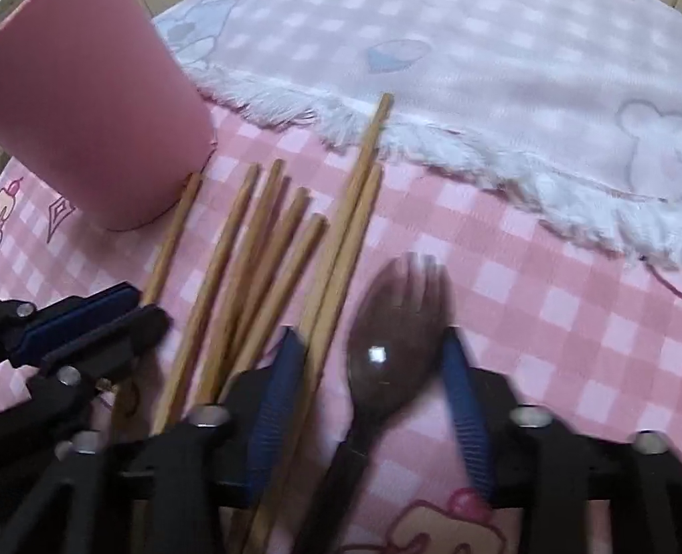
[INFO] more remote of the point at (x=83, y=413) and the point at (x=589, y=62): the point at (x=589, y=62)
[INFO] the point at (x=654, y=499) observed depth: 4.6cm
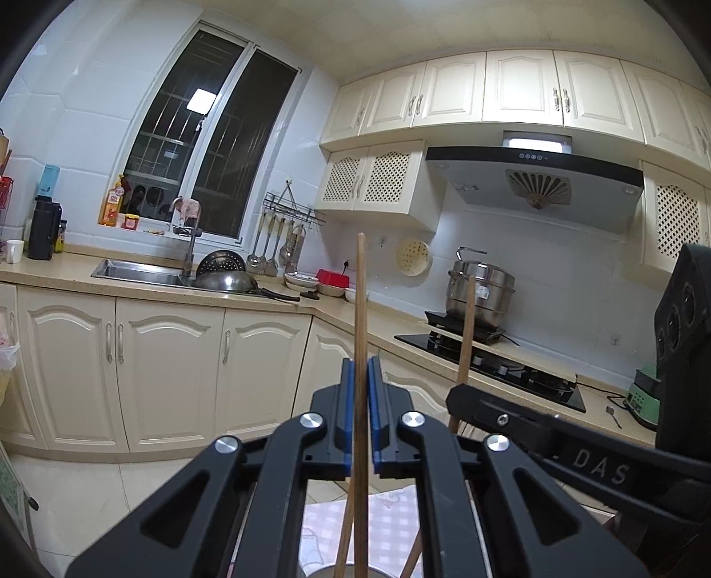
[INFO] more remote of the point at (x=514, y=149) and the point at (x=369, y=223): the point at (x=369, y=223)
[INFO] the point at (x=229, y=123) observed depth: 125.8cm
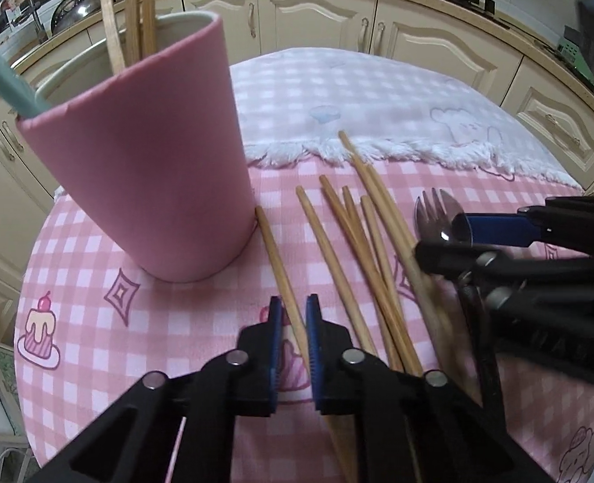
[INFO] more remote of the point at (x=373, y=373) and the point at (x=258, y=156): the point at (x=258, y=156)
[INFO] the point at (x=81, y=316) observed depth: 11.8cm
